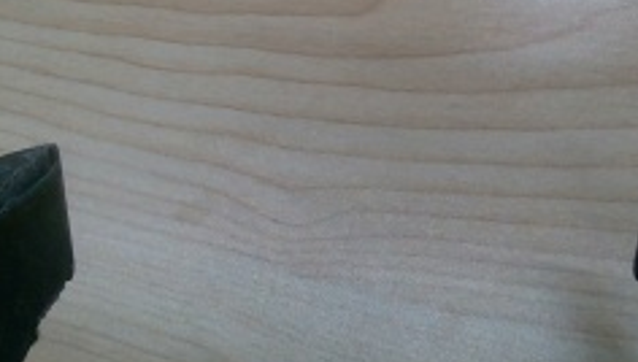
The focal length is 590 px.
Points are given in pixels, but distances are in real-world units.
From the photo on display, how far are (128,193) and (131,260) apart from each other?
1.7 centimetres

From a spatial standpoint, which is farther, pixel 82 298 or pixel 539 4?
pixel 539 4

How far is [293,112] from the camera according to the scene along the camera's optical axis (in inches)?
5.61

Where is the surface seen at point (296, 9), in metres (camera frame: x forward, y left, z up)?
(0.160, 0.006, 0.048)

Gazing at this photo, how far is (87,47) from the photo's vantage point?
16.4 centimetres

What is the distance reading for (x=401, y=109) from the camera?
0.139 m

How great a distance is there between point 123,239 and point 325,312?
49mm

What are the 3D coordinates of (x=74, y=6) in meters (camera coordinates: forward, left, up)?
(0.173, 0.074, 0.053)

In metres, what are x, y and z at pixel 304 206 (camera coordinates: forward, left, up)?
(0.130, 0.003, -0.005)

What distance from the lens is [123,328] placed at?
122 millimetres

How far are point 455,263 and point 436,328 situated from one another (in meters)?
0.013

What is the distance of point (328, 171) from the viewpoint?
0.437ft

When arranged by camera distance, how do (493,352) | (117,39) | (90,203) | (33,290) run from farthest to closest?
(117,39) > (90,203) > (493,352) > (33,290)

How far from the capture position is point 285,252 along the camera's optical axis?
12.5 cm

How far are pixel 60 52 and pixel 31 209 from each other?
10.3 centimetres

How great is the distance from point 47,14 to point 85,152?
0.188ft

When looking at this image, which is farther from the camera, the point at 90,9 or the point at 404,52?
the point at 90,9

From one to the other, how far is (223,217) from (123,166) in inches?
1.20

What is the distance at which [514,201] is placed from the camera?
12.4 cm

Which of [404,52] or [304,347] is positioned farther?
[404,52]

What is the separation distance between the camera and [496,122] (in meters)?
0.134

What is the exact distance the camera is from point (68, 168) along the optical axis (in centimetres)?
14.3

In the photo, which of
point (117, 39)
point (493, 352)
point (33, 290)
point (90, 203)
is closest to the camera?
point (33, 290)
